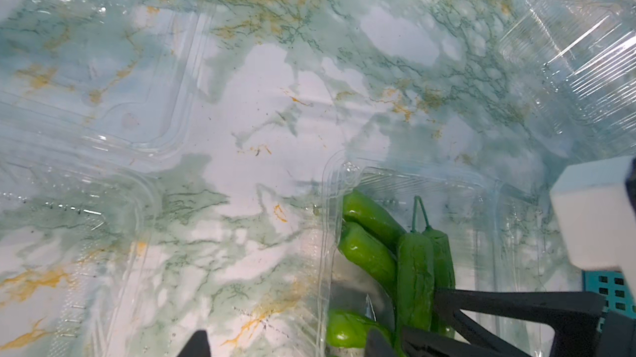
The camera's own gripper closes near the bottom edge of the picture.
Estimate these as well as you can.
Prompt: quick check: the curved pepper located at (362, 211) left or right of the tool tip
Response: Right.

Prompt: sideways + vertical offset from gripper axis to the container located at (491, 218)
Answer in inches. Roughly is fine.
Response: Right: 8 in, down: 4 in.

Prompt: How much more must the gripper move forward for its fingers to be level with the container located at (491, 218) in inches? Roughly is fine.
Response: 7 in.

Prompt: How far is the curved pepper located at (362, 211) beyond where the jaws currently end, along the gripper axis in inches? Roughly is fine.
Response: 5 in.

